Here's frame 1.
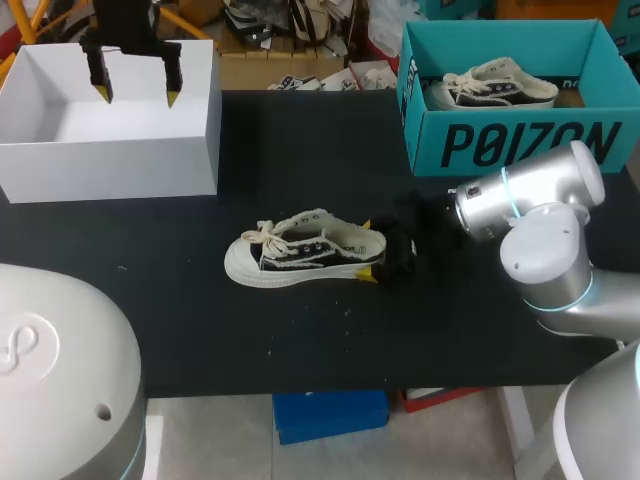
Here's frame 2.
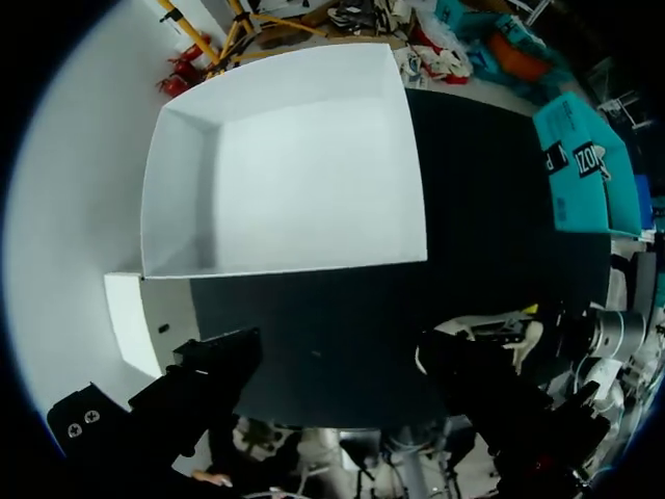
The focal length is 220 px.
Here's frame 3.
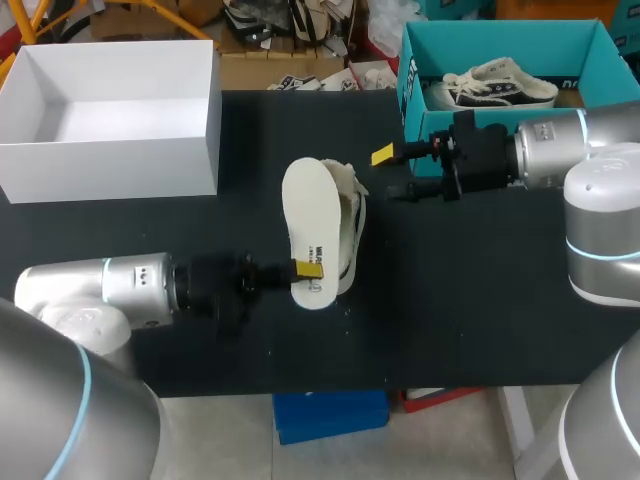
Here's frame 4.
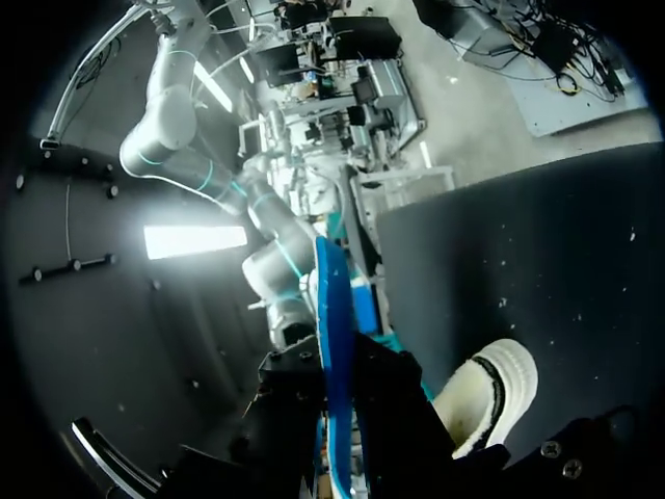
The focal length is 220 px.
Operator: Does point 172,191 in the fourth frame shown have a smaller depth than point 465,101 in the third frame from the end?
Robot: no
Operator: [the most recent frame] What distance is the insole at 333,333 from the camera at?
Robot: ~3.2 inches
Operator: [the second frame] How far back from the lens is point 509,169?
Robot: ~12.1 inches
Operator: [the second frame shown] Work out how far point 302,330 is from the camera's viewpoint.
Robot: ~14.1 inches
